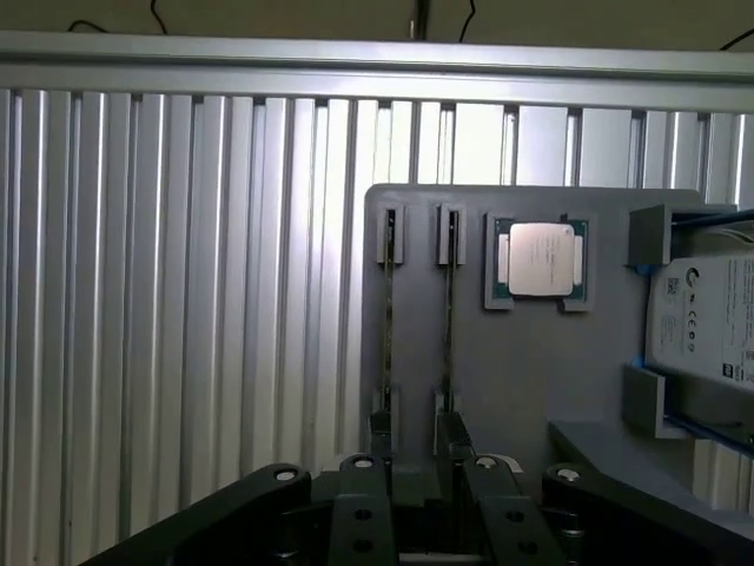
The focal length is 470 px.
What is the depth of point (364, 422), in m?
0.294
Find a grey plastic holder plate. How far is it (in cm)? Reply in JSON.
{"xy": [535, 364], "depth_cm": 28.4}
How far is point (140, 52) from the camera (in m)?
0.295
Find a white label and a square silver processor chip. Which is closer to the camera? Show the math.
White label: at (700, 330), depth ≈ 22.8 cm
Square silver processor chip: at (543, 248), depth ≈ 26.9 cm
Depths: 22.8 < 26.9
Closer: white label
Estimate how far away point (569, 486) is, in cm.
9.5
